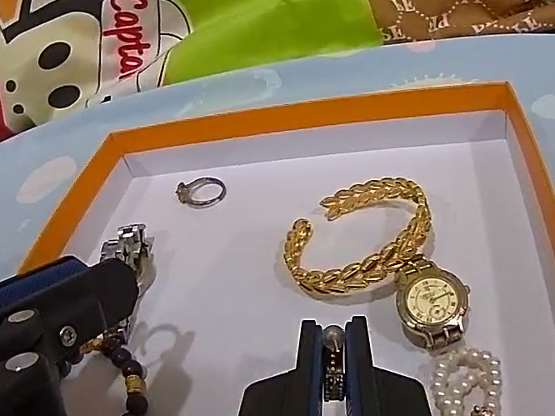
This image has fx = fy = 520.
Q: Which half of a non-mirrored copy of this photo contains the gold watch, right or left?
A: right
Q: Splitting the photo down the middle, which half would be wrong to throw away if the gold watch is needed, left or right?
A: right
